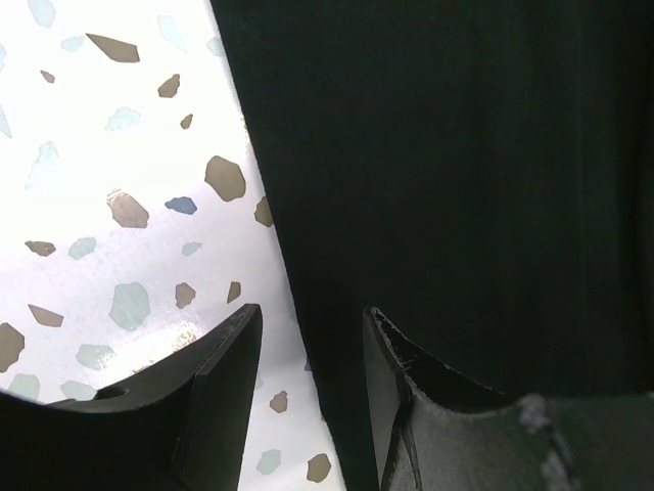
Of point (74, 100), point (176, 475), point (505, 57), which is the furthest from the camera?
point (505, 57)

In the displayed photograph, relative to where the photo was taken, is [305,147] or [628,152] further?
[628,152]

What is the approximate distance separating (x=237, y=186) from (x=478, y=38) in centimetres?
11.8

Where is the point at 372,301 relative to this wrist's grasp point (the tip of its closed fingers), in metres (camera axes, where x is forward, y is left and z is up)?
(0.032, -0.026, 0.001)

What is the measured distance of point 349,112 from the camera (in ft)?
0.535

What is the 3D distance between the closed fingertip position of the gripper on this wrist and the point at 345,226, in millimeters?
44

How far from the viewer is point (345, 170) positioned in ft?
0.549

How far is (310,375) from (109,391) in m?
0.121

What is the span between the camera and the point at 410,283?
182 millimetres

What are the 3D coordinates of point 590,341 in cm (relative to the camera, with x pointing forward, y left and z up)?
(20.9, -13.6, -4.9)

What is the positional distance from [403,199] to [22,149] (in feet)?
0.488

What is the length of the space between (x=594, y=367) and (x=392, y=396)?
0.624 ft

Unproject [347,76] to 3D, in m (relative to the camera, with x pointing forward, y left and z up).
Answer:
(0.160, -0.006, 0.070)

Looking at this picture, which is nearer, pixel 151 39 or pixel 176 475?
pixel 176 475

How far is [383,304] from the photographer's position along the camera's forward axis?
182mm

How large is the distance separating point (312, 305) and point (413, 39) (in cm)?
11.9

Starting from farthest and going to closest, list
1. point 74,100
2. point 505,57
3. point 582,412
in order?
1. point 505,57
2. point 74,100
3. point 582,412

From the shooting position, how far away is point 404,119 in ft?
0.549

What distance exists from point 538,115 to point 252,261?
0.141m

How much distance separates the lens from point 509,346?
0.661 ft

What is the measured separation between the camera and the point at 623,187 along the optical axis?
0.630 ft

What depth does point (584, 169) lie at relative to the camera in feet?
0.608

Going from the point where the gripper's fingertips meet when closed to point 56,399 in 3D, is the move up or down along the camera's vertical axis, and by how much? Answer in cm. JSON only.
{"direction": "down", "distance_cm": 3.9}

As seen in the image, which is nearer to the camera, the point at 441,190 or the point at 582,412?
the point at 582,412

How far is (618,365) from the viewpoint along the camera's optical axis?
216mm

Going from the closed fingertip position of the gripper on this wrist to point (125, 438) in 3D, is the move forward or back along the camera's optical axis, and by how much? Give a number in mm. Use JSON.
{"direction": "back", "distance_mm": 100}

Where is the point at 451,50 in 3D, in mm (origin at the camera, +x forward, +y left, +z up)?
(164, -49, 82)
